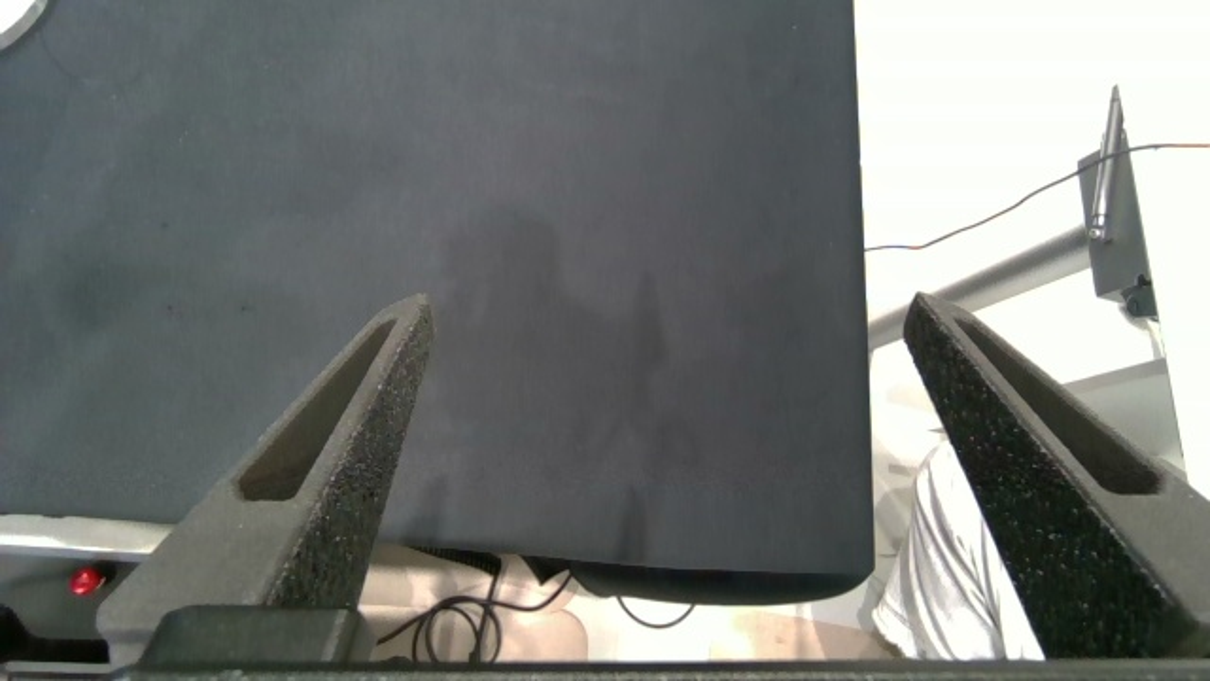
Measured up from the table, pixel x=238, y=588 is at 0.254 m.
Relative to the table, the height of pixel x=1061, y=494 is 0.267 m.
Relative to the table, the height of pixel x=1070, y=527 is 0.268 m.
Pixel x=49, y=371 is 0.000 m above the table.
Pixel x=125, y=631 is 0.256 m above the table.
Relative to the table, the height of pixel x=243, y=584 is 0.254 m.
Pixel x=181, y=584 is 0.252 m above the table.
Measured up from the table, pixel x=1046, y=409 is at 0.261 m.
